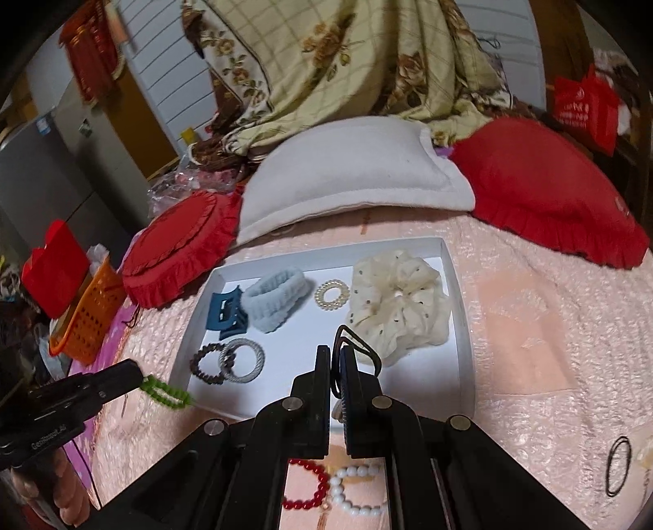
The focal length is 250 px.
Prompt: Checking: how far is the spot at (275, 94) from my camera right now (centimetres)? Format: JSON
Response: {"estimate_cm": 67.0}

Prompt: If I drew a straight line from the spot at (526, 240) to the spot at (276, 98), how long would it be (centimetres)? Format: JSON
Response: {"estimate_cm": 85.9}

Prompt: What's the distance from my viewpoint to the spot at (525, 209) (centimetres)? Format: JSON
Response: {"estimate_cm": 25.9}

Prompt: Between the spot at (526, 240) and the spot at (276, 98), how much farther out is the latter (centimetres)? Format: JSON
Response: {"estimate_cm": 41.9}

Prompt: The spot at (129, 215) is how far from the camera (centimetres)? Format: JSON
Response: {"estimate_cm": 130.2}

